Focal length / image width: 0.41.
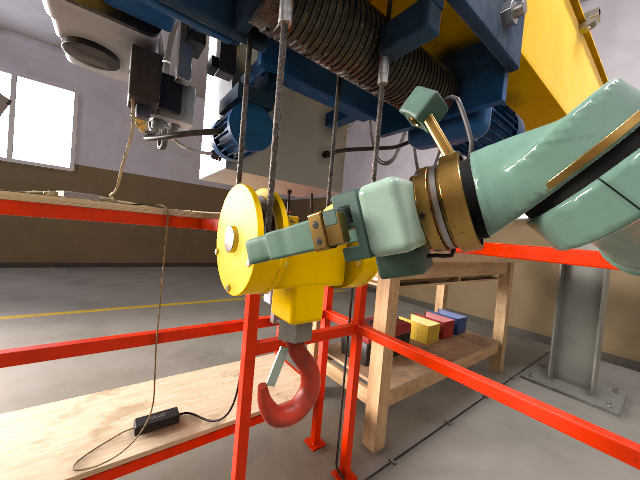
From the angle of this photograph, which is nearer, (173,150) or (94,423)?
(94,423)

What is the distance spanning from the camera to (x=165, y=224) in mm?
771

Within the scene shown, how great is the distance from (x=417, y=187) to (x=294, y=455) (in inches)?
52.14

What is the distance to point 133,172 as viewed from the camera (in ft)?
16.03

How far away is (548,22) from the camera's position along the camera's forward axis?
0.81 m

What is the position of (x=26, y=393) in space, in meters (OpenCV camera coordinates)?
(-1.453, 0.760, 1.352)

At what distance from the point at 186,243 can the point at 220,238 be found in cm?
567.9

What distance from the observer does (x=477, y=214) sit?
0.17 meters

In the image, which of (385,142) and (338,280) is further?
(385,142)

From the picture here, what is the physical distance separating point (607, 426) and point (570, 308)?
2.349 ft

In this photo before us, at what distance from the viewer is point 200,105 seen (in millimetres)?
5467

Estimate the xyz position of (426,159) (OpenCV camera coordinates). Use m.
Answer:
(1.537, -1.162, 3.942)

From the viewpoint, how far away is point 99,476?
72.3cm

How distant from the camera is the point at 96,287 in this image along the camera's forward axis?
3.39 metres

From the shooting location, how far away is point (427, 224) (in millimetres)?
179

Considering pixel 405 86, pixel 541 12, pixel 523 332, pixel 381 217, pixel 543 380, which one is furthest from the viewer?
pixel 523 332

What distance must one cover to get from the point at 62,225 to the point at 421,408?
220.88 inches

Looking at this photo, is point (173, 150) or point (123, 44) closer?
point (123, 44)

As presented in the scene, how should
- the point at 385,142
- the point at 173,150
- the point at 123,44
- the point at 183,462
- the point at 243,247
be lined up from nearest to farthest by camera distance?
the point at 243,247
the point at 123,44
the point at 183,462
the point at 385,142
the point at 173,150

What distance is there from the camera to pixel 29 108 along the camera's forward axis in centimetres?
405.6

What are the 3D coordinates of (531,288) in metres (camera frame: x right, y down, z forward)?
(2.231, 0.512, 2.881)

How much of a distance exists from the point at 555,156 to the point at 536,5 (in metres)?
0.98

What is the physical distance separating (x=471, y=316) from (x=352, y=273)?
351.0 cm
